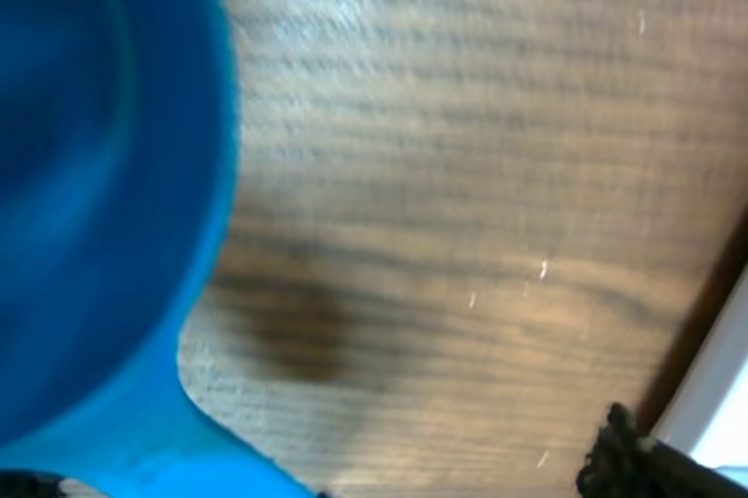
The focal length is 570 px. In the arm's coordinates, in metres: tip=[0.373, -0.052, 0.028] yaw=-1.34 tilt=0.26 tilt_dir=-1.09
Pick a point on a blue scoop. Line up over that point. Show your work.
Blue scoop: pixel (2, 69)
Where the gripper would land: (288, 338)
Error right in the picture ≈ -0.046 m
Error up in the picture ≈ 0.058 m
Picture right, in the arm's axes = (cos(yaw), sin(yaw)) = (cos(-1.34), sin(-1.34)) = (0.229, -0.973)
Picture up, in the arm's axes = (-sin(yaw), cos(yaw)) = (0.973, 0.229)
Move = error right * picture right + error up * picture up = -0.046 * (0.229, -0.973) + 0.058 * (0.973, 0.229) = (0.046, 0.058) m
Goal = tip + move = (0.373, -0.052) + (0.046, 0.058) = (0.419, 0.006) m
Length of the move = sqrt(0.046^2 + 0.058^2) = 0.074 m
Lined up before moving (within 0.02 m)? 0.074 >= 0.02, so no
